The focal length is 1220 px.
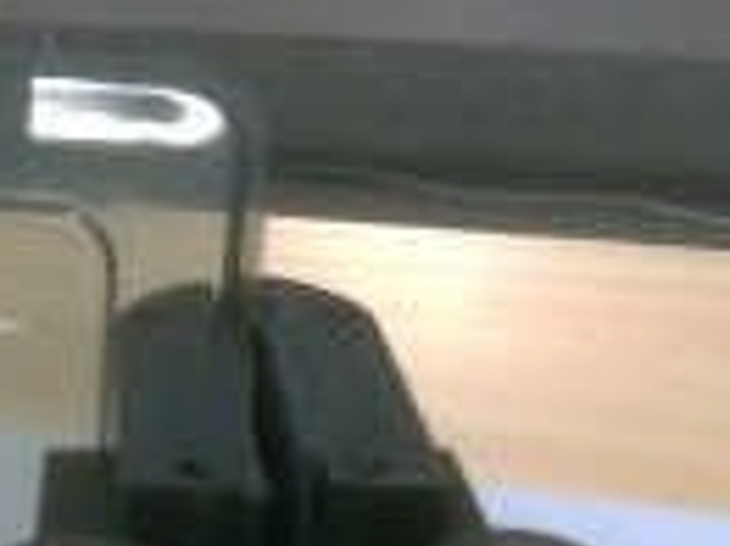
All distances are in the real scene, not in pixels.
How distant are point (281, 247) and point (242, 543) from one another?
0.841 ft

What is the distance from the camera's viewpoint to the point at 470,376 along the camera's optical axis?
298 millimetres

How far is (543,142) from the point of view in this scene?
4.966 ft

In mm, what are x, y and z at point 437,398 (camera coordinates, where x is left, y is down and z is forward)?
(-16, 29, 292)

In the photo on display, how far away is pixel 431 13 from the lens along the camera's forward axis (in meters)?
1.579

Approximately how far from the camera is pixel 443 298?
317mm

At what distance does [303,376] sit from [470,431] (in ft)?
0.647

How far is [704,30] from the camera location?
154.6 cm

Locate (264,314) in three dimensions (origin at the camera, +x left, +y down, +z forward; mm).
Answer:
(9, 4, 108)

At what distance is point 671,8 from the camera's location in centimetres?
158.6

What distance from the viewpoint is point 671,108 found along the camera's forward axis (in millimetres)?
1473

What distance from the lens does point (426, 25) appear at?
1.565m

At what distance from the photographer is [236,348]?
0.102m

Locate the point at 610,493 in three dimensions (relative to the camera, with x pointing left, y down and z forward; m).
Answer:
(-0.051, 0.047, 0.273)

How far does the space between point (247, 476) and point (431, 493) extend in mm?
12
